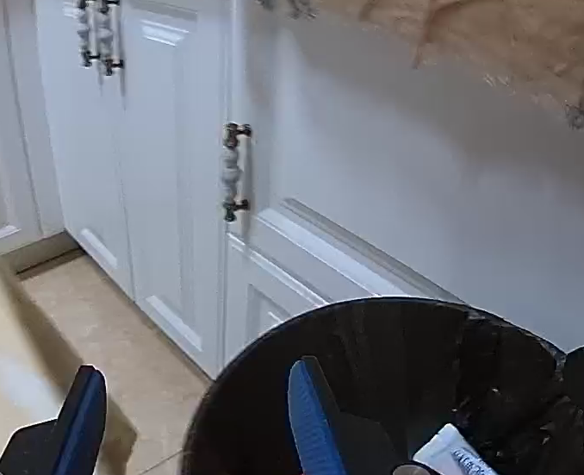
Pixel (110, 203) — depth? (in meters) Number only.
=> 0.903
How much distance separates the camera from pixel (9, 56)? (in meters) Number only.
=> 0.871
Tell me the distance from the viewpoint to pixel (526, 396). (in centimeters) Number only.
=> 35.2
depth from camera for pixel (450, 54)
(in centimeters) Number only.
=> 29.8
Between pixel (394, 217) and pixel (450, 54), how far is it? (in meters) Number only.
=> 0.188
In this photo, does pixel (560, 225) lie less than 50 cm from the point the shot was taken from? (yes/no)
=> yes
